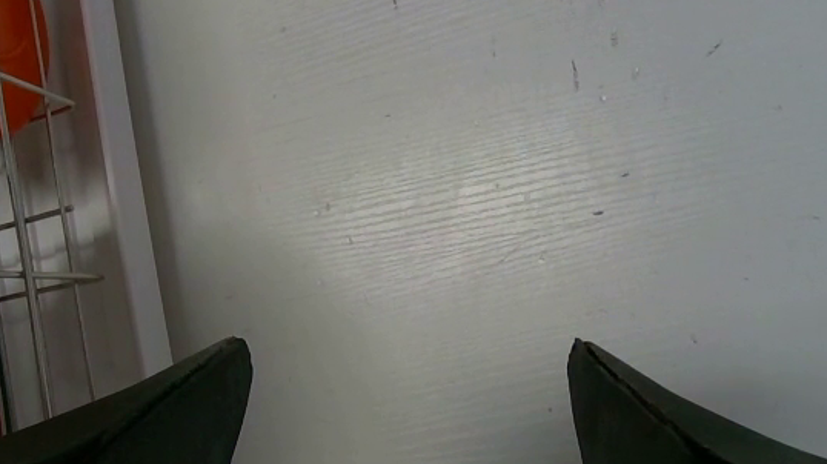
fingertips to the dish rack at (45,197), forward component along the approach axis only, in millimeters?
177
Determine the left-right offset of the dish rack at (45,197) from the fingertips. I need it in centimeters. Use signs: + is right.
-22.2
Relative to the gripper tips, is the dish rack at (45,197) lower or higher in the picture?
higher
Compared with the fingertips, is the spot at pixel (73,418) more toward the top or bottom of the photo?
bottom
